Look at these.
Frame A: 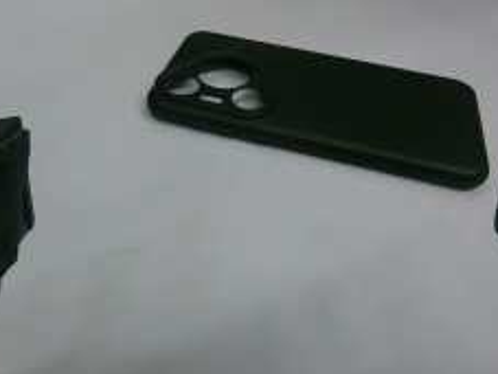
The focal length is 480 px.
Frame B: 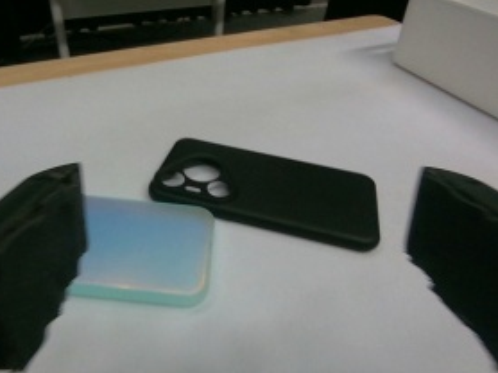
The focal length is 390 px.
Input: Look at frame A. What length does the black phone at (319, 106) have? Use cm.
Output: Around 16.1cm
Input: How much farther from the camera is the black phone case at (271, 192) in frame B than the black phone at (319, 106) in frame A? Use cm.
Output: 4.7cm
